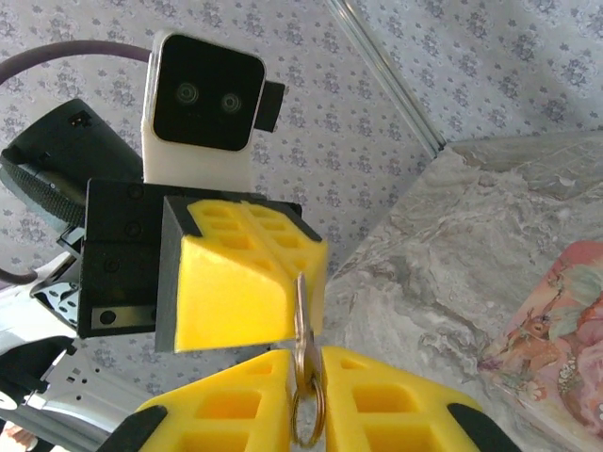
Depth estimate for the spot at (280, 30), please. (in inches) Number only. 30.5
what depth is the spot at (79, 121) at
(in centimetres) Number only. 20.1
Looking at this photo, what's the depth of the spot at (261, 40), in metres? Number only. 0.788
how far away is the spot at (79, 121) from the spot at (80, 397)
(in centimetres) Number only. 36.7
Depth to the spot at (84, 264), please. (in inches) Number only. 5.6
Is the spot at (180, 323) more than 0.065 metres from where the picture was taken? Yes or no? Yes
